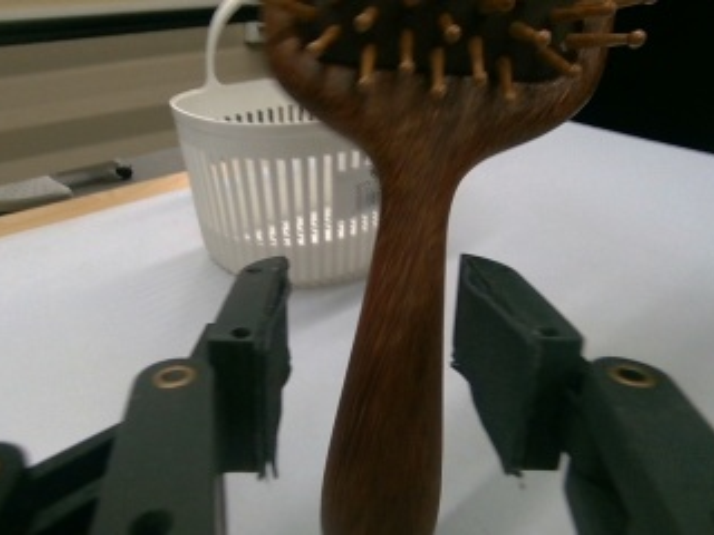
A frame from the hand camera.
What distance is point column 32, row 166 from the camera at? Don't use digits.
One hundred twenty-two centimetres
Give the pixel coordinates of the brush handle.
column 398, row 335
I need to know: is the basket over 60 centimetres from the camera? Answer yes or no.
No
